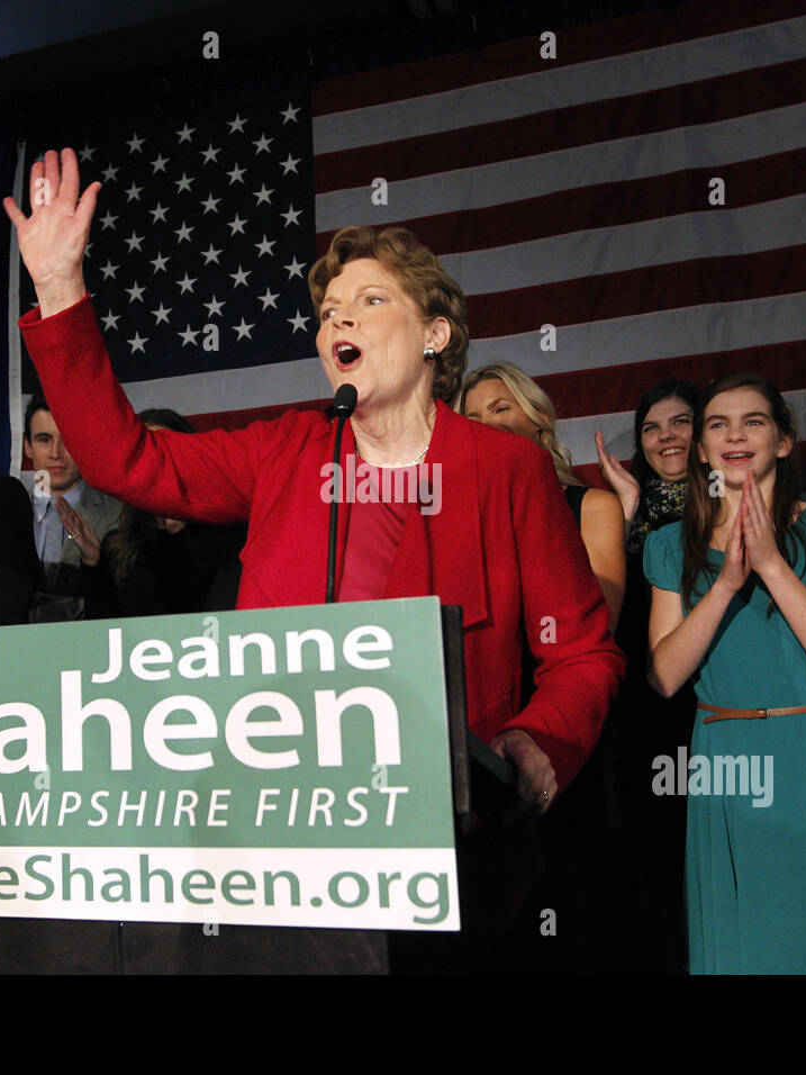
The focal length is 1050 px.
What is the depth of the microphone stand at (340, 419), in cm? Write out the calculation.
Opposite edges: (348, 383), (326, 603)
Physical size ≈ 34.3 cm
Size in pixels = √((348 − 326)² + (603 − 383)²) = 221 px
Depth = focal length × physical size ÷ size in pixels = 1050 × 34.3 ÷ 221 = 163.0 cm
